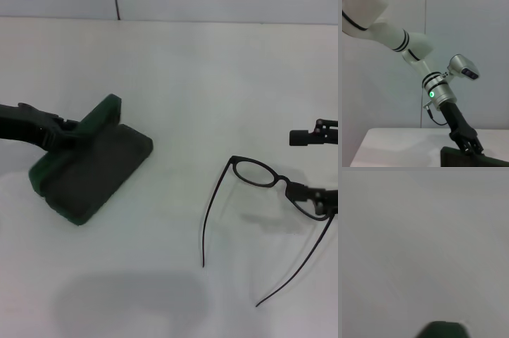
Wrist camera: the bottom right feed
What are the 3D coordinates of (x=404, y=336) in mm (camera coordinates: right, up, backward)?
(-15, -58, -354)

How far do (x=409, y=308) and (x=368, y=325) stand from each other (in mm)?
37

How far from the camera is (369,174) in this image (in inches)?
18.05

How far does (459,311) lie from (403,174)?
15.9 cm

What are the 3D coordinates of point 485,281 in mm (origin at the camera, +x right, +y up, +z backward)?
(49, -22, -412)

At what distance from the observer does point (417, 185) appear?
47.1 cm

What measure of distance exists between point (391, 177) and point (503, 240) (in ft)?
0.391

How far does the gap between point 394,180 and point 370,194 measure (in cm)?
3.5

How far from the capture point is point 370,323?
35.3 centimetres

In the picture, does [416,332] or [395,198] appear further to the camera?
[395,198]

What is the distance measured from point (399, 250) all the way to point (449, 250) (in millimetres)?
45

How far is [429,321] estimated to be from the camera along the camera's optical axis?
0.370 metres

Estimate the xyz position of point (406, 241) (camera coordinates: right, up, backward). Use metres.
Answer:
(-0.016, 0.011, -0.415)

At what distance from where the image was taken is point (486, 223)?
0.462 m

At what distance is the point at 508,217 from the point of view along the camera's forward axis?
477mm

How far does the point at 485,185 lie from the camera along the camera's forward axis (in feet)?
1.649

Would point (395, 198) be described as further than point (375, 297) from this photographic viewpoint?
Yes

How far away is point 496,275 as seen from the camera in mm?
421

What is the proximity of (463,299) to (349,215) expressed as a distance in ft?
0.387

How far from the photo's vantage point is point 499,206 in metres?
0.486
